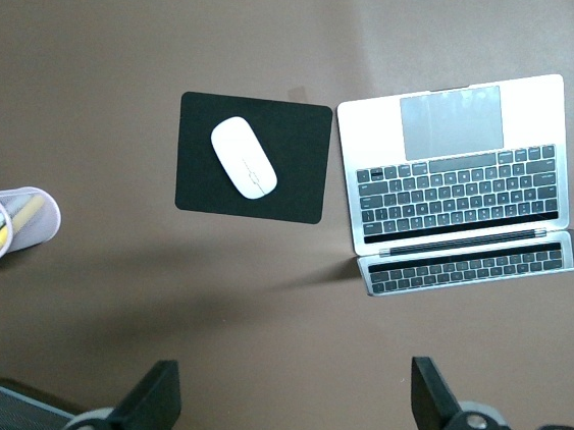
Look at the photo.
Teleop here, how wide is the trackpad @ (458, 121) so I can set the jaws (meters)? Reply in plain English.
To grasp the trackpad @ (458, 121), the gripper must open about 0.082m.
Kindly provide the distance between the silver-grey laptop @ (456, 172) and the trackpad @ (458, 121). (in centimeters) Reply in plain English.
The estimated distance from the trackpad @ (458, 121) to the silver-grey laptop @ (456, 172) is 6.8cm.
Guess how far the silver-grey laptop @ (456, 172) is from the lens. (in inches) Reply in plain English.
The silver-grey laptop @ (456, 172) appears at a camera distance of 21.1in.
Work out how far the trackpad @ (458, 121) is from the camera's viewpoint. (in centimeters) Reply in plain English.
Seen from the camera, the trackpad @ (458, 121) lies at a depth of 52.8cm.
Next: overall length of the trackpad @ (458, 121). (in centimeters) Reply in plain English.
In the real world, the longest dimension of the trackpad @ (458, 121) is about 13.3cm.
